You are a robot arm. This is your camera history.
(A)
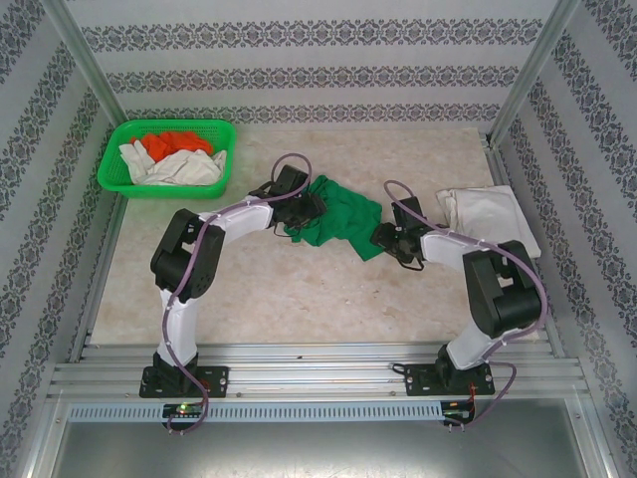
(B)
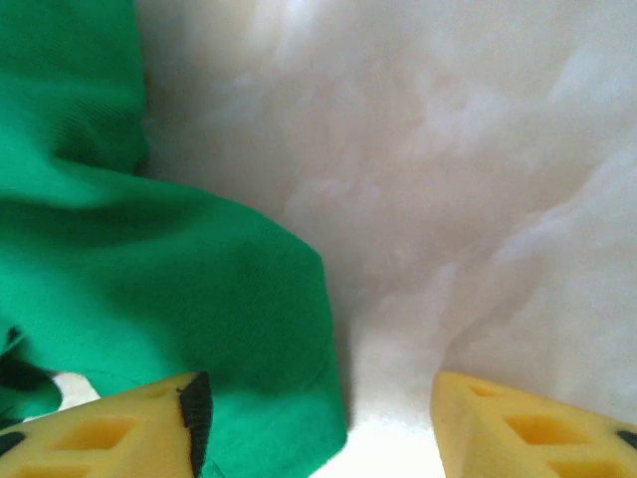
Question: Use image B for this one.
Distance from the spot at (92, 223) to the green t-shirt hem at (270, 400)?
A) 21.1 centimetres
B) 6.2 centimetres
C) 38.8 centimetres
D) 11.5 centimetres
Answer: B)

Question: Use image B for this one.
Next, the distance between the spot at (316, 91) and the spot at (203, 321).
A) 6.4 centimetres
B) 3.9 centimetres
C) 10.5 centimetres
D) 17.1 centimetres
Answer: A)

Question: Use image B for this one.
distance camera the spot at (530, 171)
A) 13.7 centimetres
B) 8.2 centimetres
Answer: B)

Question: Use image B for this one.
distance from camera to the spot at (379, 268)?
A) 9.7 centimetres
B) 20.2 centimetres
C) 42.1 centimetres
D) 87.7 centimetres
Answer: A)

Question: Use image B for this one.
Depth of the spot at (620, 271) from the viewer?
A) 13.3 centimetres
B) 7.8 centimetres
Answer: B)

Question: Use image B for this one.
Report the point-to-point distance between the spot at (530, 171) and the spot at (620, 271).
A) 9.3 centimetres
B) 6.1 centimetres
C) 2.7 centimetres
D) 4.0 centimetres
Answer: C)

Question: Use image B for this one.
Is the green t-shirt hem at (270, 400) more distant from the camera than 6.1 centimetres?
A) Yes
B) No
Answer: A)

